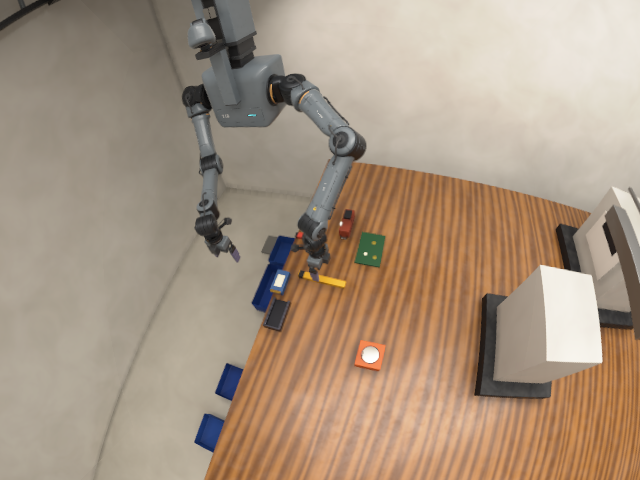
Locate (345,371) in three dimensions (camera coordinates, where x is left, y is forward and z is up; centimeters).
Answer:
(-10.0, 99.4, -51.3)

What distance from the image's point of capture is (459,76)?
133.9 cm

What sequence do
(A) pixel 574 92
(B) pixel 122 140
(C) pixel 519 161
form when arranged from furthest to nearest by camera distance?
(C) pixel 519 161 > (B) pixel 122 140 > (A) pixel 574 92

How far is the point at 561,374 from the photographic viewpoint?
62.3 centimetres

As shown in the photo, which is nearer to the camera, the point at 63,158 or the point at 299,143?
the point at 63,158

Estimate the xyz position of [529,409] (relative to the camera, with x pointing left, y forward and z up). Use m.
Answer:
(-0.870, 0.760, -0.704)

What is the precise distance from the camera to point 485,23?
1003 millimetres

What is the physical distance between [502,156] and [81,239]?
300.4cm

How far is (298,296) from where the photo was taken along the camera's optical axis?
120.5cm

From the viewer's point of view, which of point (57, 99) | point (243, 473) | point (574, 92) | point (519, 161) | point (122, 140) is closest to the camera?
point (243, 473)

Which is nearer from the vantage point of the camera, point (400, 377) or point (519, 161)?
point (400, 377)

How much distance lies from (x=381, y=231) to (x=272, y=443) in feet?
3.552

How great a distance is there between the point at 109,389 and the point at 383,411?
219.2cm

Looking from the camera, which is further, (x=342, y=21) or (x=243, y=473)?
(x=342, y=21)

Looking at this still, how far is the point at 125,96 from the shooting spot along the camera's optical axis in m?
1.433

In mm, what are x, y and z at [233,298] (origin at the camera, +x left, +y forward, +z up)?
(712, 2167, -481)

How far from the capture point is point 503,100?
1337 mm

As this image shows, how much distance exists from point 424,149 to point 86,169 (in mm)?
2371

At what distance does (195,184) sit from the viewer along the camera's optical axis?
2452 mm

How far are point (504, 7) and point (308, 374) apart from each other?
6.807 ft

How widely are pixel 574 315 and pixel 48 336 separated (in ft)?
8.665

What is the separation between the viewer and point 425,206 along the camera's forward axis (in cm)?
142.4

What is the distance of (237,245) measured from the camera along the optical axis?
8.128 ft
